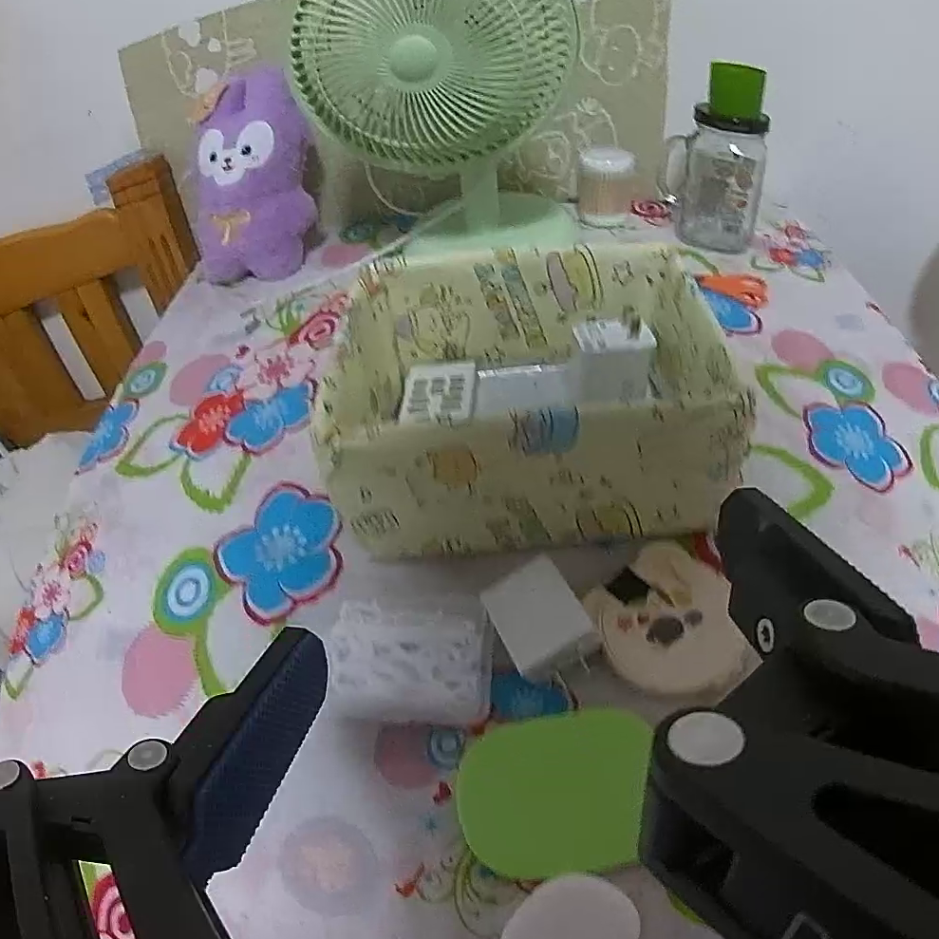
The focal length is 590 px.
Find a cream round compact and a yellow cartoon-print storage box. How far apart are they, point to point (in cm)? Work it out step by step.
Cream round compact: pixel (667, 630), depth ≈ 27.5 cm
Yellow cartoon-print storage box: pixel (578, 472), depth ≈ 26.4 cm
Offset across the image ≈ 9.0 cm
Depth offset = 27.5 - 26.4 = 1.1 cm
Total distance = √(offset across the image² + depth offset²) = √(9.0² + 1.1²) = 9.1 cm
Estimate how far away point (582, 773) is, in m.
0.231
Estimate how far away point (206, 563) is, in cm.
31.0
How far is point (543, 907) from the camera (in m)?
0.185
